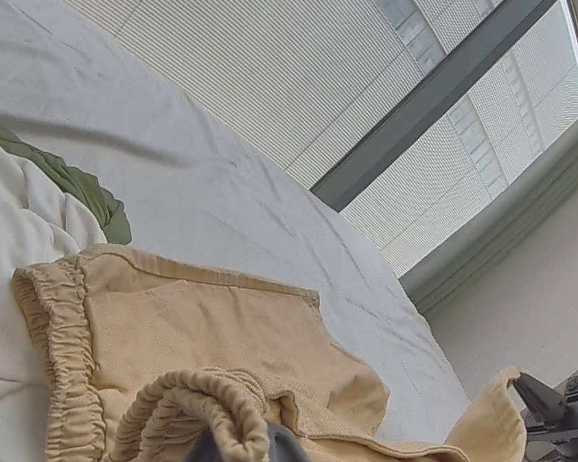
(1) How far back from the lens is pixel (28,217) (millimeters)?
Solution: I'd say 181 millimeters.
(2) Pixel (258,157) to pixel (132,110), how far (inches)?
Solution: ~21.8 inches
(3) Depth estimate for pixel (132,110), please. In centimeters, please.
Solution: Its depth is about 55.8 centimeters.
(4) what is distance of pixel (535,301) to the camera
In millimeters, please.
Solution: About 1792 millimeters from the camera.
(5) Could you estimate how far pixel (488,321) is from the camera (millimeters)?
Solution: Around 1903 millimeters.
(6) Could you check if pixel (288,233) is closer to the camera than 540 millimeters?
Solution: No
